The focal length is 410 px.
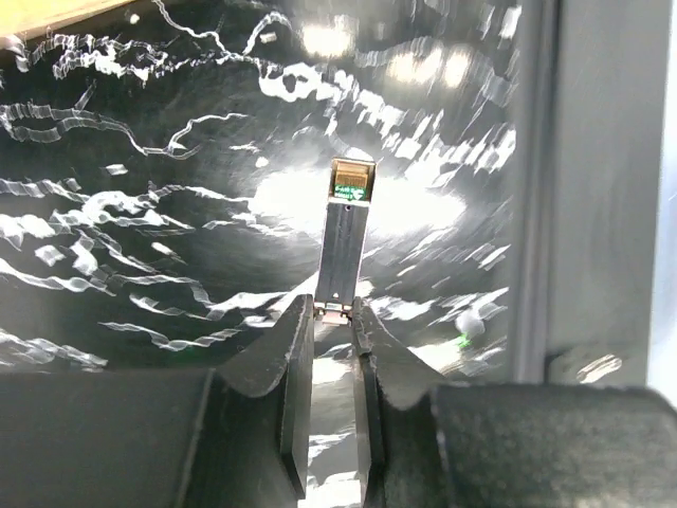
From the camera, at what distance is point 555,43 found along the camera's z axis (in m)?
0.350

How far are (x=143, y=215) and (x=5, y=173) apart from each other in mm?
85

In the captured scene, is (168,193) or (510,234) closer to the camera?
(168,193)

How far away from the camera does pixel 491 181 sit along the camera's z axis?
335mm

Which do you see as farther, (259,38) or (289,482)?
(259,38)

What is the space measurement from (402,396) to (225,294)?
240 millimetres

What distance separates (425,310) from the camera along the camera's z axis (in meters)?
0.321

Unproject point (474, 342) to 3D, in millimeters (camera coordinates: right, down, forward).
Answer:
(108, 68, 330)

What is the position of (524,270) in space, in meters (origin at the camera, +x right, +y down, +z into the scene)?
(0.153, 0.010, 0.342)

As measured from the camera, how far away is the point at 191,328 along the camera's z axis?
281 millimetres

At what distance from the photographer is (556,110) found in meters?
0.348

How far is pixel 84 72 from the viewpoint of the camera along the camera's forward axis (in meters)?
0.268

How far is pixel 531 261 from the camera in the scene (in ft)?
1.125

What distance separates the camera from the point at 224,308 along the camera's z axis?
28.6cm

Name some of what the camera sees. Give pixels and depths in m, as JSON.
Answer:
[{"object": "plug", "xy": [348, 236], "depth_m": 0.137}]

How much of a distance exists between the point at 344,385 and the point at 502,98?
26.4 centimetres

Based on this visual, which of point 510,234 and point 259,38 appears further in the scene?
point 510,234

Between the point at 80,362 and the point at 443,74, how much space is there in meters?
0.335
